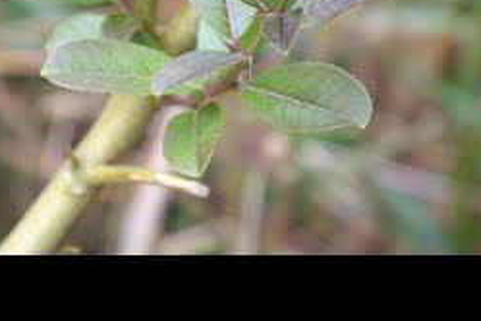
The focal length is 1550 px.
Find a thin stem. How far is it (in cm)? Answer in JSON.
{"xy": [91, 153], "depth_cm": 43.2}
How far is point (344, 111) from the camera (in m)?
0.385
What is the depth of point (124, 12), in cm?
43.8
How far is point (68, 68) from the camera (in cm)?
40.4
